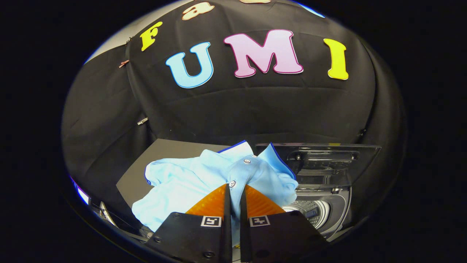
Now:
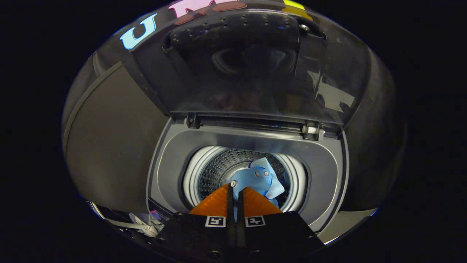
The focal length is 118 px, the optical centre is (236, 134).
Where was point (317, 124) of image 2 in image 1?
[339, 187]
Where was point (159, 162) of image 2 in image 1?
hidden
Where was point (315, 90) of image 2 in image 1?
[346, 177]
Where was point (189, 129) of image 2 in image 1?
hidden
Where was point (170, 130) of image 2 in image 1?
hidden
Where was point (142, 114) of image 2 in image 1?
hidden
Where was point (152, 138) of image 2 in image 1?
hidden
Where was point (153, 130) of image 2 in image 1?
hidden
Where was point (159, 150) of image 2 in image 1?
hidden
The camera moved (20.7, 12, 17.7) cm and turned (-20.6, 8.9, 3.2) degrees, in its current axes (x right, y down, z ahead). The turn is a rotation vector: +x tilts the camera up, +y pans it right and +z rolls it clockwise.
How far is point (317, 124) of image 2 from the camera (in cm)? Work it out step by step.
Match in image 1: (339, 187)
Lens distortion: too large to triangulate
Depth ≈ 19.1 cm
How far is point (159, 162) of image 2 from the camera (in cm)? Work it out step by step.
Match in image 1: hidden, so can't triangulate
Depth ≈ 21.9 cm
